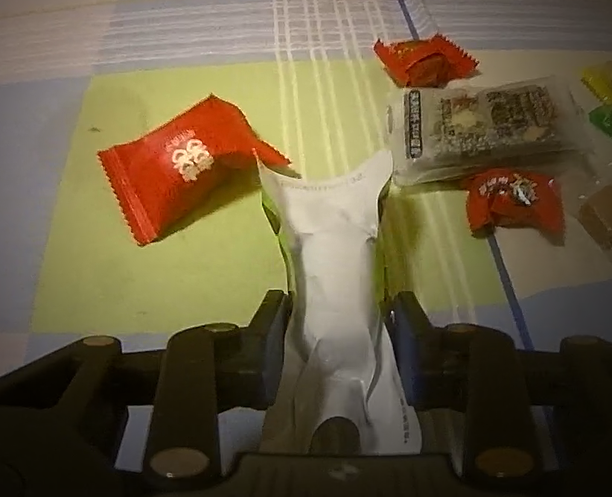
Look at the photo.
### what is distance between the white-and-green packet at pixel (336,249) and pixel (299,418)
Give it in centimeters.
I'd say 4.9 cm.

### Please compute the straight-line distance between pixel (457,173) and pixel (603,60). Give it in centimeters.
Just about 13.7 cm.

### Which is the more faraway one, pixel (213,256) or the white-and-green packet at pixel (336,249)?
Pixel (213,256) is the farther one.

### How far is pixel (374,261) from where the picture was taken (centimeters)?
It's about 15.8 cm away.

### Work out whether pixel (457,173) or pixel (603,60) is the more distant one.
The farther one is pixel (603,60).

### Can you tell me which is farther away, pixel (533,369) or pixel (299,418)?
Pixel (299,418) is deeper.

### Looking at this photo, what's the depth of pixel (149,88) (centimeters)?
The depth is 25.9 cm.

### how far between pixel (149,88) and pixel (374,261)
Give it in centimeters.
The distance is about 16.2 cm.

